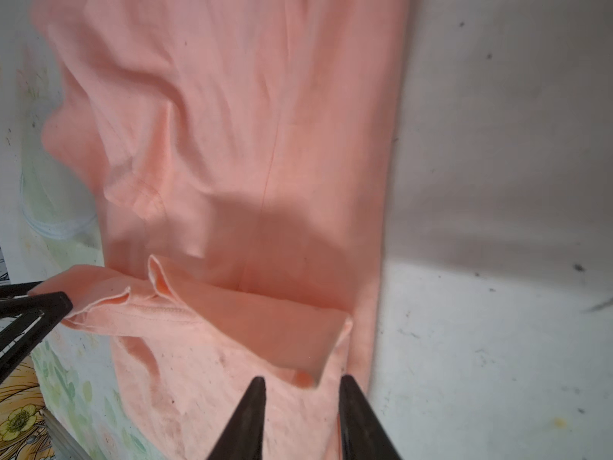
The distance between the lens and the shirt near (239, 139) is 143 mm.
The spot at (196, 162) sits 158 mm from the camera.
The spot at (314, 276) sits 139 mm from the camera.
From where the picture was taken, the spot at (464, 150) is about 104 mm away.
The spot at (146, 237) lies at roughly 202 mm from the camera.
In this photo, of the spot at (392, 147) and the spot at (175, 133), the more distant one is the spot at (175, 133).
The distance between the lens and the spot at (25, 181) is 338 mm.
From the shirt near (239, 139) to the spot at (392, 147) it is 80 mm.
